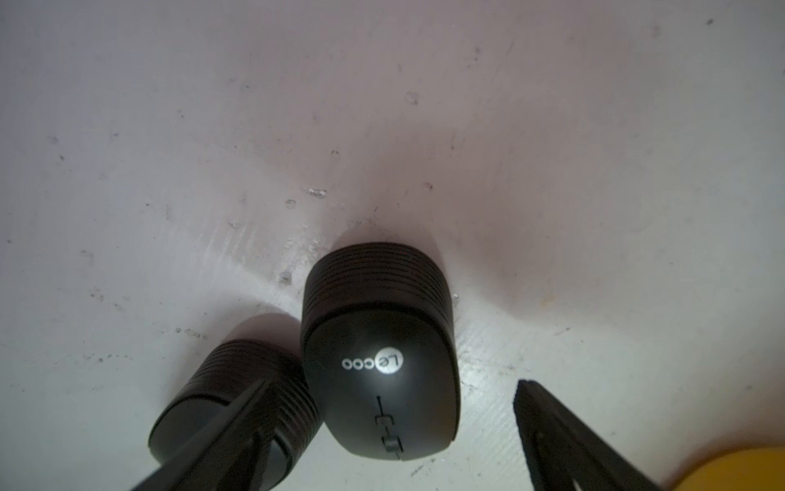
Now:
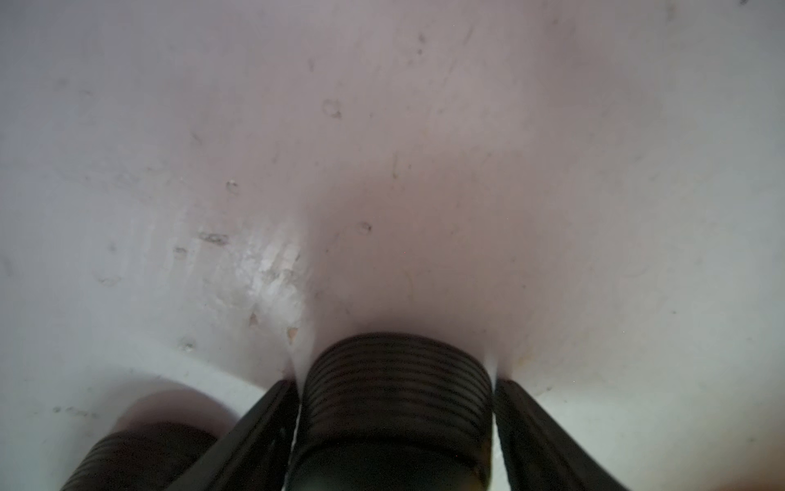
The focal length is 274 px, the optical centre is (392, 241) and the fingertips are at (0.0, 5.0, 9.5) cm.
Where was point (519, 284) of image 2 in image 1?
[544, 235]
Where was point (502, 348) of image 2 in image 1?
[529, 290]
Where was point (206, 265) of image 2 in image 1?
[308, 214]
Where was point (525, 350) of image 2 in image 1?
[548, 293]
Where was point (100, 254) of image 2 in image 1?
[231, 203]
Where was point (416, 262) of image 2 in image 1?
[464, 215]
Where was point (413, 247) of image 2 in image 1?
[463, 203]
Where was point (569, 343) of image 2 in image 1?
[584, 288]
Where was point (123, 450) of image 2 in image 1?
[237, 352]
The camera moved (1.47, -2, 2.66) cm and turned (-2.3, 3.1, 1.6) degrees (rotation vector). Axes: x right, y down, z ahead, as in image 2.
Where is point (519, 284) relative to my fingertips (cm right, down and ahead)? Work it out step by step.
Same point in image 1: (544, 235)
Lens distortion: small
Without the rotation = (544, 235) rotated by (2.3, -3.1, -1.6) degrees = (525, 220)
Parallax in y = 220 − 284 = -64 px
Pixels from centre = 220 − 241 = -21 px
Depth = (focal length × move down − pixels from centre × move ahead) ÷ parallax = (274 × (-2) − (-21) × 2.66) ÷ (-64) = (-548 − (-55.86)) ÷ (-64) = -492.14 ÷ (-64) = 7.7 cm
Right of the camera = (x − centre x) × depth ÷ focal length = (519 − 392) × 7.7 ÷ 274 = 3.6 cm
Down from the camera = (y − centre y) × depth ÷ focal length = (284 − 241) × 7.7 ÷ 274 = 1.2 cm
Offset = (right, down, depth) − fingertips = (3.6, 1.2, 7.7) − (0.0, 5.0, 9.5) = (3.6, -3.8, -1.8) cm
Between the fingers? no
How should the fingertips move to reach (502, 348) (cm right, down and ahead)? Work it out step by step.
Same point in image 1: (529, 290)
Lens distortion: small
Without the rotation = (529, 290) rotated by (2.3, -3.1, -1.6) degrees = (511, 274)
Parallax in y = 274 − 348 = -74 px
Pixels from centre = 274 − 241 = 33 px
Depth = (focal length × move down − pixels from centre × move ahead) ÷ parallax = (274 × (-2) − 33 × 2.66) ÷ (-74) = (-548 − 87.78) ÷ (-74) = -635.78 ÷ (-74) = 8.6 cm
Right of the camera ≈ 3.4 cm
Down from the camera ≈ 3.1 cm
Offset = (right, down, depth) − fingertips = (3.4, 3.1, 8.6) − (0.0, 5.0, 9.5) = (3.4, -1.9, -0.9) cm
Between the fingers? no
